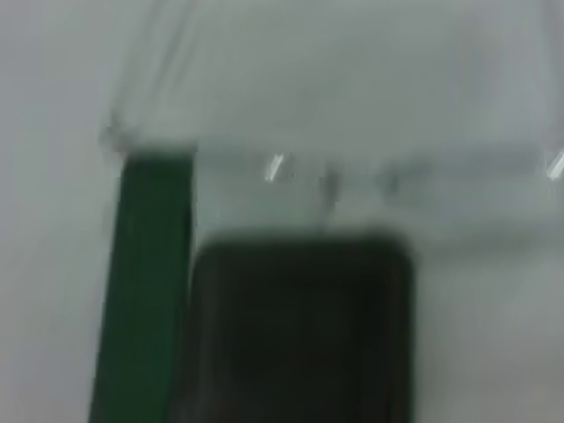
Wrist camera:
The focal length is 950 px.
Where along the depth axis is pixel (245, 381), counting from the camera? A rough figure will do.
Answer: Looks like 27 cm.
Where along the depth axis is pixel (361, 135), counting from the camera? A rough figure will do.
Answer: Looks like 29 cm.
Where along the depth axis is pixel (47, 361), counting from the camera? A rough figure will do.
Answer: Looks like 29 cm.
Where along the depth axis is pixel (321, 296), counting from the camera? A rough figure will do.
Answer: Looks like 27 cm.
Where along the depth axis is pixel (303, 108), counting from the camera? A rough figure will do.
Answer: Looks like 30 cm.
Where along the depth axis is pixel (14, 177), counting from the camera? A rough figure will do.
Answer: Looks like 31 cm.
